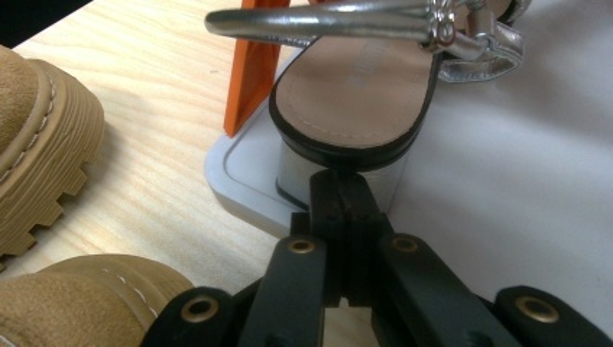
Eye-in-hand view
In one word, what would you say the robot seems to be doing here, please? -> Grasping
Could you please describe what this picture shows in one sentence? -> A black gripper is at the heel of a sandal with metallic straps, which rests on a pale plastic surface, while a pair of tan shoes sits on a light wooden surface to the left.
Which is at a greater distance from the camera, pixel <323, 161> or pixel <148, 188>? -> pixel <148, 188>
Please report the distance between the lens and pixel <195, 94>. Measure in centimeters. Just the number. -> 19.5
Estimate how far from the lens pixel <446, 45> is. Measure in centimeters. Just the number. -> 8.0
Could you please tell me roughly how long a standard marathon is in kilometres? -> About 42 kilometres
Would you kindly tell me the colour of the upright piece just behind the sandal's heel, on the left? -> Orange
How far is the sandal at <353, 93> from where the picture was taken? Measure in centimeters. Just the number. -> 10.4
